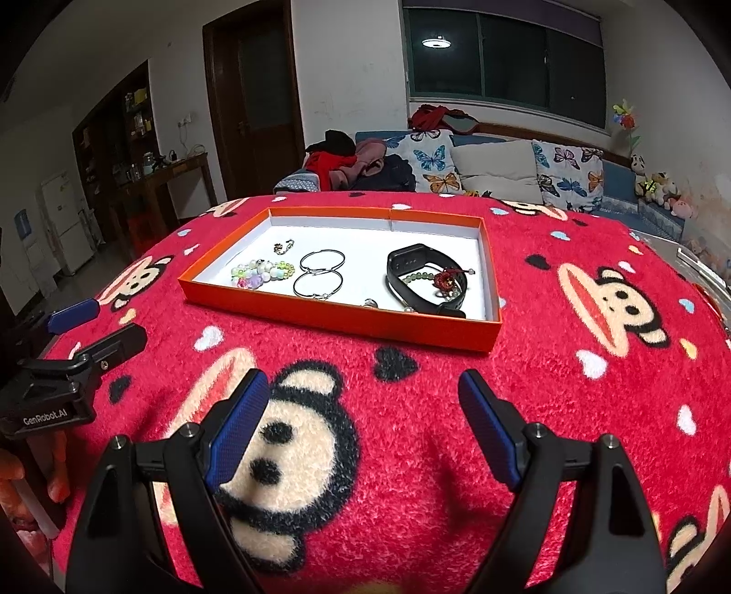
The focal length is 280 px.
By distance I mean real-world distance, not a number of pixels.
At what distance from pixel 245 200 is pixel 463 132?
1.653 meters

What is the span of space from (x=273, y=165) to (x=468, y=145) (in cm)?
166.2

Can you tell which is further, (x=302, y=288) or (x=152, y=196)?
(x=152, y=196)

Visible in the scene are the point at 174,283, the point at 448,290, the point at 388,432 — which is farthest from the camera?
the point at 174,283

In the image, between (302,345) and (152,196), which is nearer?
(302,345)

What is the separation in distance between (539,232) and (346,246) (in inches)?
10.80

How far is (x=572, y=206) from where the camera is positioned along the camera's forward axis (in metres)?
1.393

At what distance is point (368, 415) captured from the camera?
15.6cm

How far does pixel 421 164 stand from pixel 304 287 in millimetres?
1580

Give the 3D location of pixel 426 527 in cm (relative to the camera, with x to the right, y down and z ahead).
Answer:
(2.9, 11.0, 9.9)

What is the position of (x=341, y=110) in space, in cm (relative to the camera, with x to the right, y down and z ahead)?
(-18.5, -137.7, 171.9)

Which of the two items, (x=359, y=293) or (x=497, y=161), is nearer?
(x=359, y=293)

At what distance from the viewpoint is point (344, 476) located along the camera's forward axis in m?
0.125

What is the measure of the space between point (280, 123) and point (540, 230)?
2.372 m

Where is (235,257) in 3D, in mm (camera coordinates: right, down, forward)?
(-170, -52, 331)

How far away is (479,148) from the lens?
1.477m

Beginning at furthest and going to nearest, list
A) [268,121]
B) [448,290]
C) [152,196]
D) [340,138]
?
[268,121], [152,196], [340,138], [448,290]

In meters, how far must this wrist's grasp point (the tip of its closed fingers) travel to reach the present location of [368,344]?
0.075

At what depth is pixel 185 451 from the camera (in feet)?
0.189

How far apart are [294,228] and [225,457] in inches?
13.99

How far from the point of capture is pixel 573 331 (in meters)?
0.195

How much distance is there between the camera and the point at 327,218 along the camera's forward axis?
367 mm

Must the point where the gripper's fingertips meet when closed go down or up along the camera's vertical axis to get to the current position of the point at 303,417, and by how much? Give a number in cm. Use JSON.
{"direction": "down", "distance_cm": 3.6}

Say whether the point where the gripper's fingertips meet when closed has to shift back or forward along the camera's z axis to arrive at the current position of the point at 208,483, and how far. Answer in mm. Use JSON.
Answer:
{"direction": "back", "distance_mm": 77}

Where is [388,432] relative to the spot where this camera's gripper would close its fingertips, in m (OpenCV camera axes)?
(0.011, 0.040, 0.017)

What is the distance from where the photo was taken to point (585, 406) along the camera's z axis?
13.8cm

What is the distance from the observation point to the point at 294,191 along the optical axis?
127.7 cm
